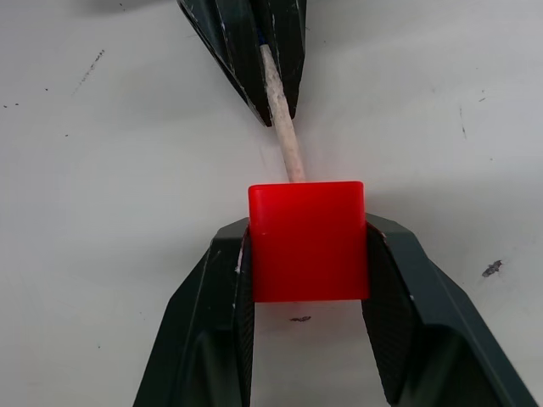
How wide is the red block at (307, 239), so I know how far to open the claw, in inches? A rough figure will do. 1
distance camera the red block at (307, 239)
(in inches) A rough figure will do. 3
